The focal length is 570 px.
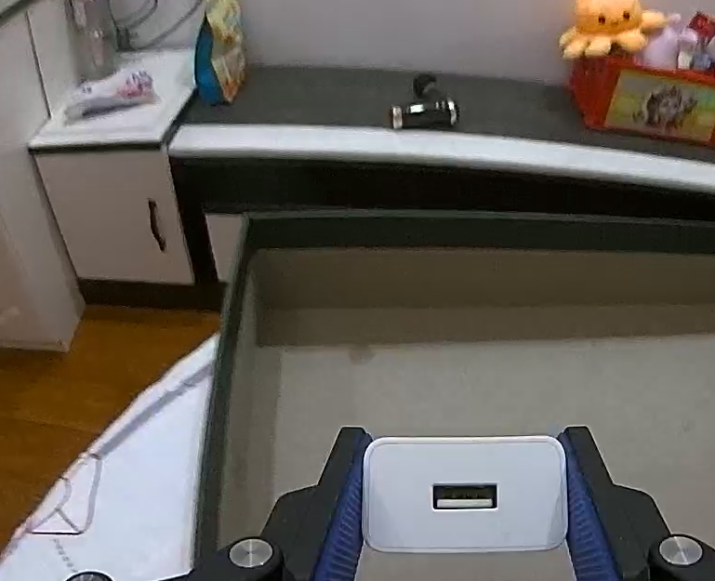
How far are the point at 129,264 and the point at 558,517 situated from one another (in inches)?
47.55

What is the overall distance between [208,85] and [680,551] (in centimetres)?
115.3

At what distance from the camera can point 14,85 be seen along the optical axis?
87.9cm

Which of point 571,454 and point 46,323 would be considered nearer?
point 571,454

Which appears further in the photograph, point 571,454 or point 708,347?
point 708,347

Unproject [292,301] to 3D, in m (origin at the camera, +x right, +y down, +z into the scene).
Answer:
(-0.030, 0.005, 0.262)

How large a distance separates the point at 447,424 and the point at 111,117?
3.274ft

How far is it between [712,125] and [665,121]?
0.117m

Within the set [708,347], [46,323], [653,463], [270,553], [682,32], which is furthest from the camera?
[46,323]

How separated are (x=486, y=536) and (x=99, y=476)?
18.0 cm

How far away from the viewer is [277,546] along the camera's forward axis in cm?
7.7

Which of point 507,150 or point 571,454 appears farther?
point 507,150

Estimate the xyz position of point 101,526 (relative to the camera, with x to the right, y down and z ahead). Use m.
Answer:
(-0.104, 0.090, 0.197)

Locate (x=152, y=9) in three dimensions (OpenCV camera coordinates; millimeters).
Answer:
(-487, -624, 1133)

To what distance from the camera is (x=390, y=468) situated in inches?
4.04

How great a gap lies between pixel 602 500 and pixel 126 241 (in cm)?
117.4

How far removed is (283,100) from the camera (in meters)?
1.099

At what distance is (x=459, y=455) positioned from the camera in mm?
98

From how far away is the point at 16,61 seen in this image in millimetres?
867

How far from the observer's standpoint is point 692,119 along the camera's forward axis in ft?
3.308

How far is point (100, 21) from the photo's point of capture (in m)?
1.046

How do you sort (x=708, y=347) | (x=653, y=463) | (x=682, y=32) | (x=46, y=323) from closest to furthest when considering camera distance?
(x=653, y=463) → (x=708, y=347) → (x=682, y=32) → (x=46, y=323)

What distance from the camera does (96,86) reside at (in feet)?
3.497
